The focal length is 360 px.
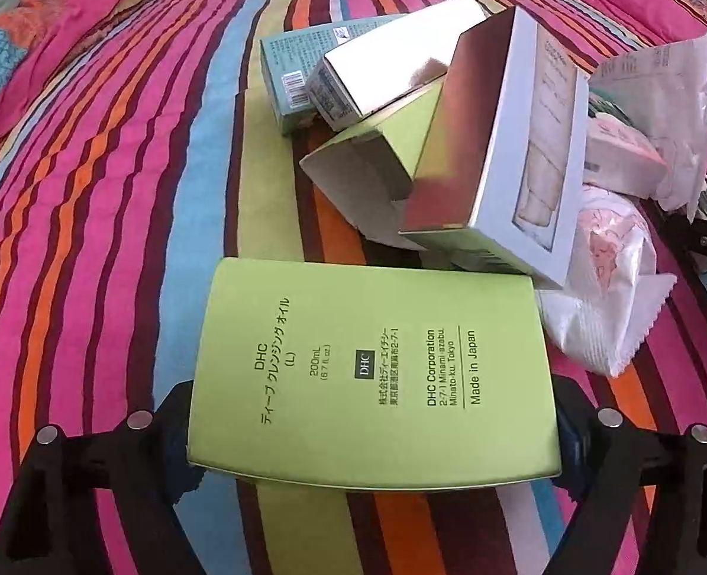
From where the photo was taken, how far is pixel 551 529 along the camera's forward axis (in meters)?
0.091

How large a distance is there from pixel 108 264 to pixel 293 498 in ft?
0.462

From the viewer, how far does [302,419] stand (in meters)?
0.073

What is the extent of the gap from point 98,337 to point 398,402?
0.139m

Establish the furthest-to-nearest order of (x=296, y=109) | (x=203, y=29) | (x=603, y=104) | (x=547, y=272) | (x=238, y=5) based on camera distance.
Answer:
(x=238, y=5) → (x=203, y=29) → (x=296, y=109) → (x=603, y=104) → (x=547, y=272)

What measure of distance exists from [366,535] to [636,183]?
0.548ft

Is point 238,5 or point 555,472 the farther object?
point 238,5

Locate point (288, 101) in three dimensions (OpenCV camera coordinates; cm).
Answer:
(-3.2, -8.6, 15.3)

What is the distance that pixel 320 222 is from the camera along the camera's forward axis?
0.527ft

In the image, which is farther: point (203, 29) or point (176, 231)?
point (203, 29)

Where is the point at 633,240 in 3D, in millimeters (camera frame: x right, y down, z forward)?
(92, -13, 93)

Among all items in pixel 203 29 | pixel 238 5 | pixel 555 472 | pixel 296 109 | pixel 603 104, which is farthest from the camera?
pixel 238 5

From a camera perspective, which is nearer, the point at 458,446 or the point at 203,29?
the point at 458,446

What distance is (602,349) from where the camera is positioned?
3.79 inches

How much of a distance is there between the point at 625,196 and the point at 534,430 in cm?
11.0

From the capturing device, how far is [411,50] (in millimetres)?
114

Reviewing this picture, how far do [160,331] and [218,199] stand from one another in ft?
0.239

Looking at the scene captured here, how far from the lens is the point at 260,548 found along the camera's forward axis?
0.313 ft

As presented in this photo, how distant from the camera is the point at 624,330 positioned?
92 mm

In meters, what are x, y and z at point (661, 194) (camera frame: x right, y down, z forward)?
(0.135, -0.037, 0.113)

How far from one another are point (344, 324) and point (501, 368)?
0.126 ft

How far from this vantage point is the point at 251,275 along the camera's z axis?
91 millimetres

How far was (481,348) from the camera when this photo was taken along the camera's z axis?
0.081 meters
